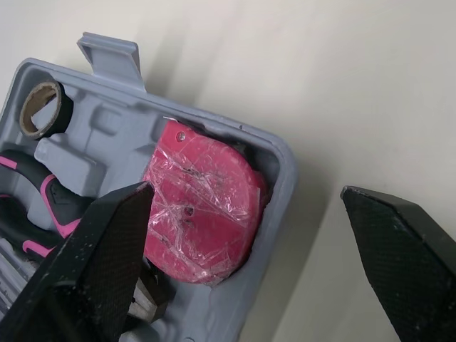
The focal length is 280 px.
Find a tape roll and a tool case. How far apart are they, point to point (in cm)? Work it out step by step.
Tape roll: pixel (48, 90), depth ≈ 18.3 cm
Tool case: pixel (119, 120), depth ≈ 15.8 cm
Offset across the image ≈ 6.3 cm
Depth offset = 18.3 - 15.8 = 2.5 cm
Distance = sqrt(offset across the image^2 + depth offset^2) = sqrt(6.3^2 + 2.5^2) = 6.8 cm
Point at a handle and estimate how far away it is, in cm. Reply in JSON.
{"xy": [67, 206], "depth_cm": 15.2}
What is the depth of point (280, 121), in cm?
12.4
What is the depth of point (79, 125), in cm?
17.4
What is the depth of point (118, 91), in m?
0.141
